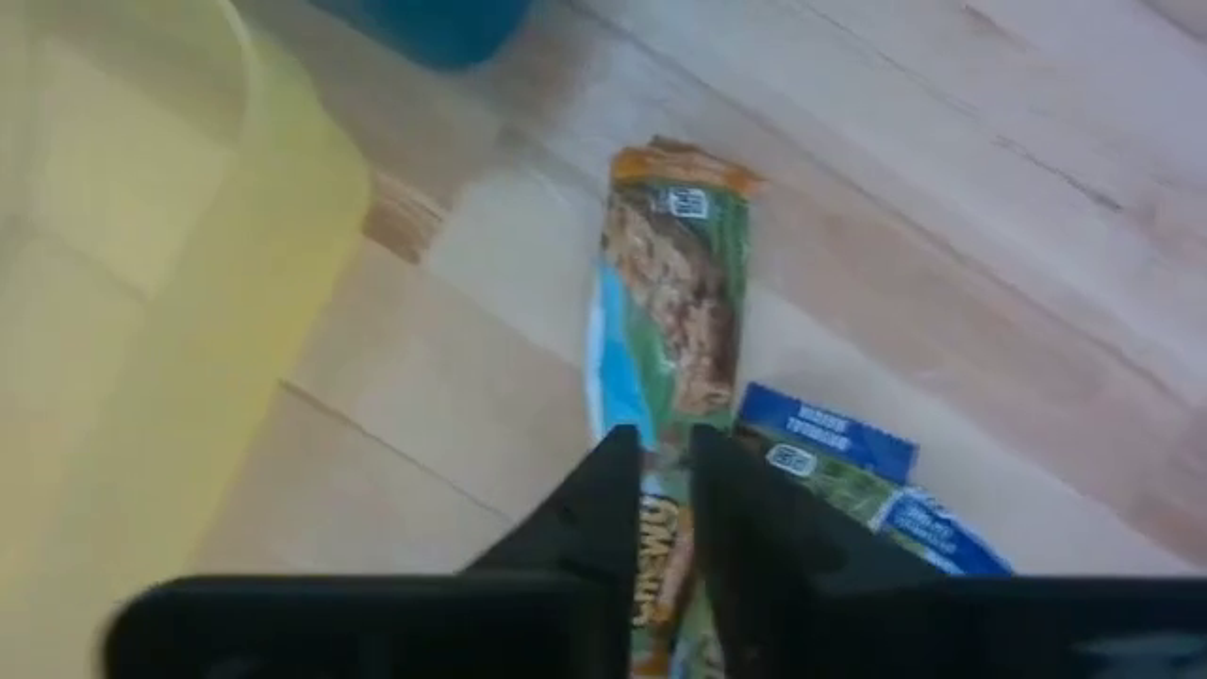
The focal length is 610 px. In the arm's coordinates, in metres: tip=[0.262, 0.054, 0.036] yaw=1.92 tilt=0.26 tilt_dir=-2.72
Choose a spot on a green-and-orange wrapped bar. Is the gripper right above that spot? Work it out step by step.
Green-and-orange wrapped bar: at (674, 312)
Where the gripper would land: (655, 413)
Error right in the image: about 0.005 m
Error up in the image: about 0.023 m
Image right, in the arm's axes = (cos(yaw), sin(yaw)) = (cos(1.92), sin(1.92)) = (-0.342, 0.940)
Image up, in the arm's axes = (-sin(yaw), cos(yaw)) = (-0.940, -0.342)
Move = error right * image right + error up * image up = 0.005 * (-0.342, 0.940) + 0.023 * (-0.940, -0.342) = (-0.023, -0.003) m
New position = tip + move = (0.262, 0.054) + (-0.023, -0.003) = (0.239, 0.051) m
Length of the move = sqrt((-0.023)^2 + (-0.003)^2) = 0.023 m
Lined up (within 0.02 m)? 0.023 >= 0.02, so no
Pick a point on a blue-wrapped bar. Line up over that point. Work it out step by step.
Blue-wrapped bar: at (849, 474)
Where the gripper would land: (655, 413)
Error right in the image: about 0.046 m
Error up in the image: about -0.016 m
Image right, in the arm's axes = (cos(yaw), sin(yaw)) = (cos(1.92), sin(1.92)) = (-0.342, 0.940)
Image up, in the arm's axes = (-sin(yaw), cos(yaw)) = (-0.940, -0.342)
Move = error right * image right + error up * image up = 0.046 * (-0.342, 0.940) + (-0.016) * (-0.940, -0.342) = (-0.001, 0.049) m
New position = tip + move = (0.262, 0.054) + (-0.001, 0.049) = (0.261, 0.103) m
Length of the move = sqrt((-0.001)^2 + 0.049^2) = 0.049 m
Lined up to begin with (within 0.02 m)? 0.049 >= 0.02, so no
